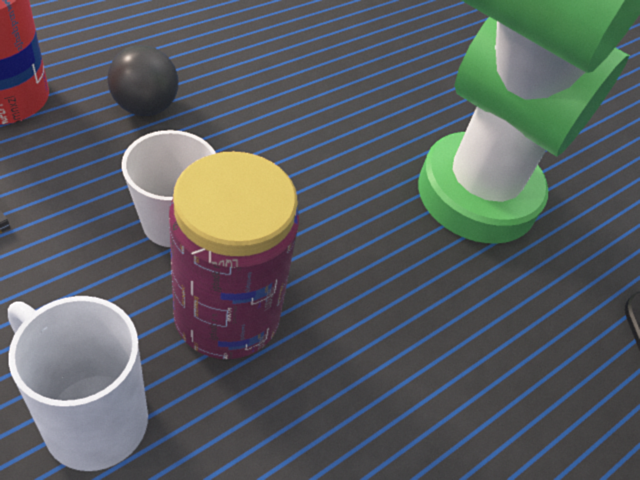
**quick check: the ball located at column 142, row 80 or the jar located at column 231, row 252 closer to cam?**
Comparing the ball located at column 142, row 80 with the jar located at column 231, row 252, the nearer to the camera is the jar.

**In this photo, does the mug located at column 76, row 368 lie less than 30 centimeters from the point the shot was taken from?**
no

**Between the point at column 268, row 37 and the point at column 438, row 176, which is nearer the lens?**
Weighing the point at column 438, row 176 against the point at column 268, row 37 for camera distance, the nearer is the point at column 438, row 176.

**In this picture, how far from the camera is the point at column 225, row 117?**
The distance from the camera to the point at column 225, row 117 is 68.1 centimeters.

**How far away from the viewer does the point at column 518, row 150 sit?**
The picture puts the point at column 518, row 150 at a depth of 56.6 centimeters.

